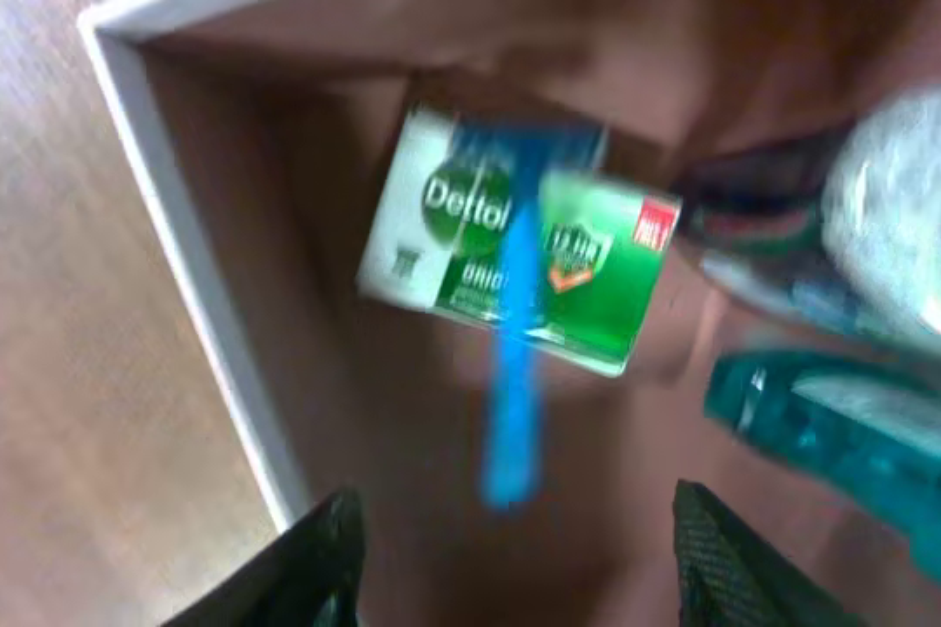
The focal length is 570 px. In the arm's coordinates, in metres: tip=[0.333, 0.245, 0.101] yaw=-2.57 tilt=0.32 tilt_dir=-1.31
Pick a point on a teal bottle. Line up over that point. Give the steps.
Teal bottle: pixel (894, 443)
Where the gripper would land: (475, 371)
Offset right in the picture ≈ 0.085 m
Offset up in the picture ≈ 0.004 m
Picture right, in the arm's axes = (cos(yaw), sin(yaw)) = (cos(-2.57), sin(-2.57)) = (-0.841, -0.541)
Picture up, in the arm's axes = (-sin(yaw), cos(yaw)) = (0.541, -0.841)
Move = offset right × picture right + offset up × picture up = 0.085 × (-0.841, -0.541) + 0.004 × (0.541, -0.841) = (-0.069, -0.049) m
New position = tip + move = (0.333, 0.245) + (-0.069, -0.049) = (0.264, 0.196) m
Distance to move = √((-0.069)² + (-0.049)²) = 0.085 m
Lined up before moving (within 0.02 m)? 0.085 ≥ 0.02, so no
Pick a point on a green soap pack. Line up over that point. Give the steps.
Green soap pack: pixel (560, 262)
Where the gripper would land: (475, 371)
Offset right in the picture ≈ 0.024 m
Offset up in the picture ≈ 0.039 m
Picture right, in the arm's axes = (cos(yaw), sin(yaw)) = (cos(-2.57), sin(-2.57)) = (-0.841, -0.541)
Picture up, in the arm's axes = (-sin(yaw), cos(yaw)) = (0.541, -0.841)
Move = offset right × picture right + offset up × picture up = 0.024 × (-0.841, -0.541) + 0.039 × (0.541, -0.841) = (0.001, -0.046) m
New position = tip + move = (0.333, 0.245) + (0.001, -0.046) = (0.334, 0.199) m
Distance to move = √(0.001² + (-0.046)²) = 0.046 m
Lined up before moving (within 0.02 m)? 0.046 ≥ 0.02, so no
